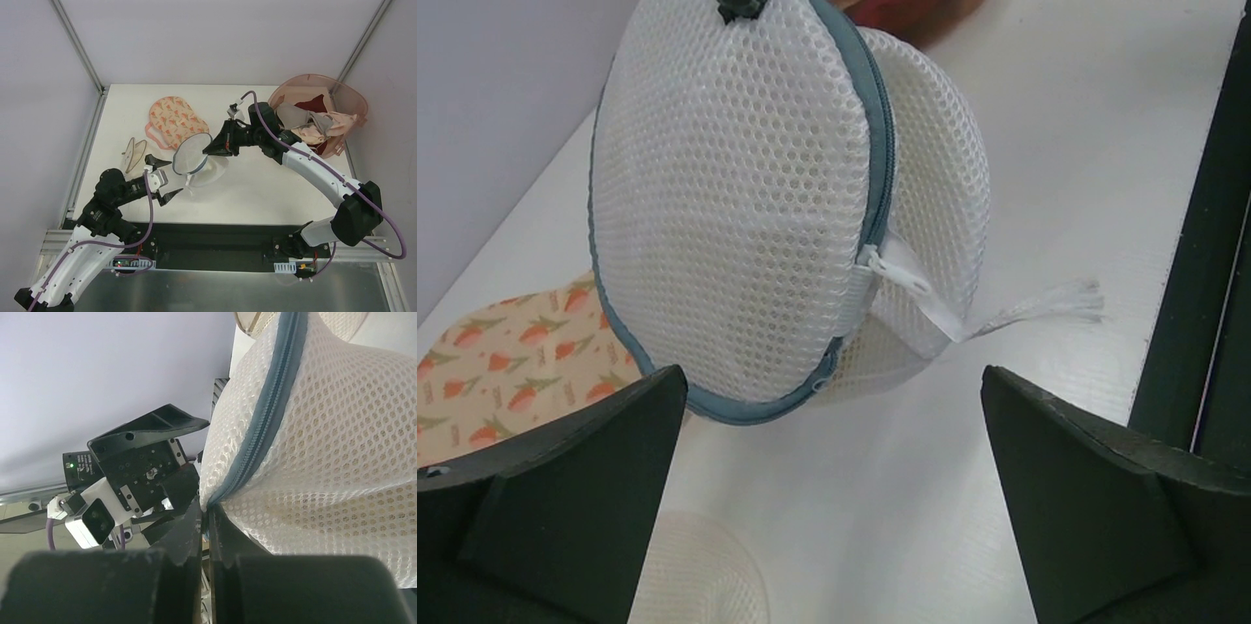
Q: Relative to my fingertips, how far to the side is the bag at (742,220)? Use cm. Just the number. Count right as positive.
A: -3.0
Q: Along the line the hand is pointing, how far ahead of the fingertips does the bag at (742,220) lie? Use cm. Just the number.
A: 5.3
